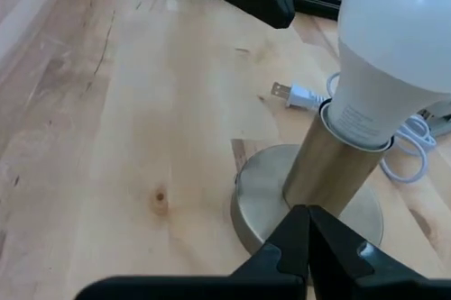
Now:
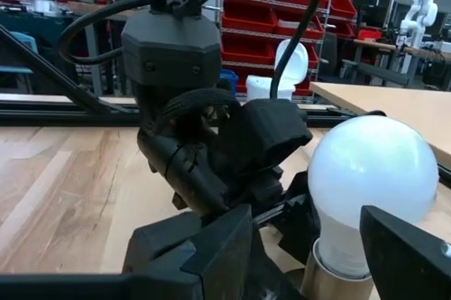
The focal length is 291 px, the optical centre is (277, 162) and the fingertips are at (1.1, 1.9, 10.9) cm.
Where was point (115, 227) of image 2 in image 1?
[112, 91]
